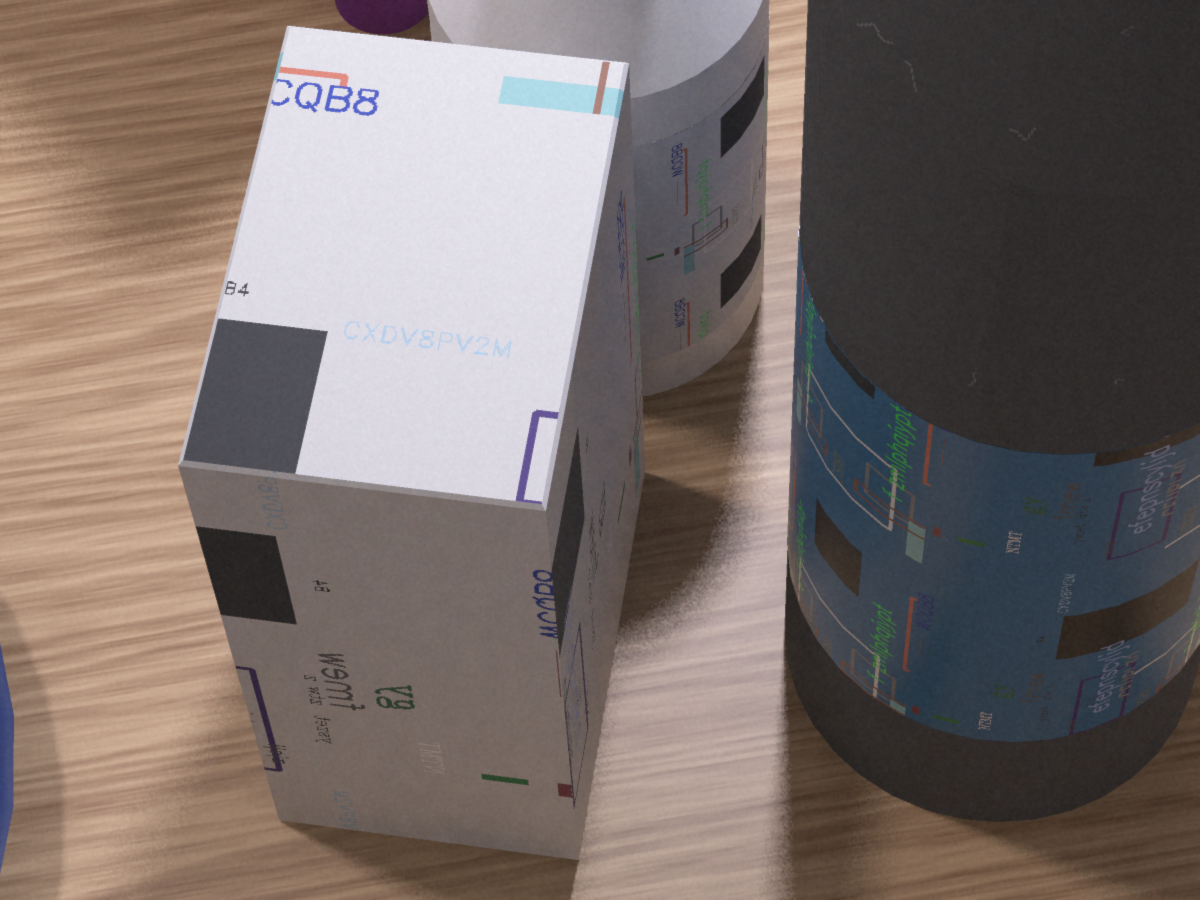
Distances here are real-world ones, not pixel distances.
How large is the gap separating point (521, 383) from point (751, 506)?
16.9 centimetres

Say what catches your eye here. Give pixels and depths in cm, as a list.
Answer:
- box (427,435): 57.5 cm

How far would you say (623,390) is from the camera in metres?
0.68

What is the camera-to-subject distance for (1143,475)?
577 mm

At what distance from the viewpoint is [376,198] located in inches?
23.58

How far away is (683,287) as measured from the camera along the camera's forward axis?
0.72m

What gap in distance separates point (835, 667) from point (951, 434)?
118 mm

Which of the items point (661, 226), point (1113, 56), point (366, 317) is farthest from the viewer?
point (661, 226)

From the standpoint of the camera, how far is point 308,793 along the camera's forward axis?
691 mm

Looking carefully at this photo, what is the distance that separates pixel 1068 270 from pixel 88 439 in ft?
0.99

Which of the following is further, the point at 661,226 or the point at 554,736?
the point at 661,226

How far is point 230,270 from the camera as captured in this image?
592 millimetres

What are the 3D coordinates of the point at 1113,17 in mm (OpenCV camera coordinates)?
(73, -62, 484)

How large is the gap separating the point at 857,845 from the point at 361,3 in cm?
23.7

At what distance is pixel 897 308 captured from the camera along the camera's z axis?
21.59 inches

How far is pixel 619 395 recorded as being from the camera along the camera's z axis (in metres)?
0.67

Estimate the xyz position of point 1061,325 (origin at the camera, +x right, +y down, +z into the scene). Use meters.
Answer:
(0.072, -0.020, 0.532)

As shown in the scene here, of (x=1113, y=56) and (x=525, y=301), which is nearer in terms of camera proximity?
(x=1113, y=56)
